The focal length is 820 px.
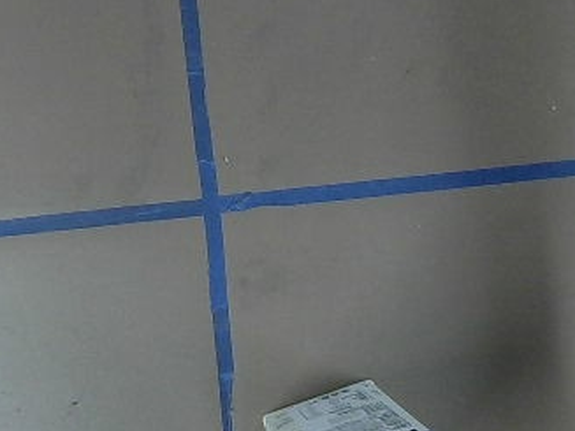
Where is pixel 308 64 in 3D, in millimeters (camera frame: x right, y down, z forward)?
(12, -88, 491)

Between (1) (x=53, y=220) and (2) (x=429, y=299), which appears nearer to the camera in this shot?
(1) (x=53, y=220)

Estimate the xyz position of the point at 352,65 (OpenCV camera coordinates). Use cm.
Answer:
(3.7, -8.7, 49.4)

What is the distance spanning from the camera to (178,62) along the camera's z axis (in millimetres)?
479

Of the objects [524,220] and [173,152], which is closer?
[173,152]

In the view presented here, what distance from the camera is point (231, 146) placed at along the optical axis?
1.593 ft

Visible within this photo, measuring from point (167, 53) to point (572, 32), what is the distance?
24.0 cm

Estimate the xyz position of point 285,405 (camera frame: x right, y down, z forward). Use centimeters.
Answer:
(-0.1, 11.7, 49.7)

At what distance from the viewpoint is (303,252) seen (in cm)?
49.4

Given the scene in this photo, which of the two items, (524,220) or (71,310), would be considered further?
(524,220)

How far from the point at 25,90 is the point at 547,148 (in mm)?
311

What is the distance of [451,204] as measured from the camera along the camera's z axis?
507 millimetres

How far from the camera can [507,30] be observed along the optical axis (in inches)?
19.99

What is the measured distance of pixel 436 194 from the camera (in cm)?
50.5

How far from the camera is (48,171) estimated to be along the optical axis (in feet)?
1.54

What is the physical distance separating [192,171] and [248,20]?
0.09m

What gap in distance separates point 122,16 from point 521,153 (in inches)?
9.82

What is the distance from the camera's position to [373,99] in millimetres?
497

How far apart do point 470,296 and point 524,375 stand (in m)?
0.06

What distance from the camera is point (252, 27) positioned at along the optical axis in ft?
1.59
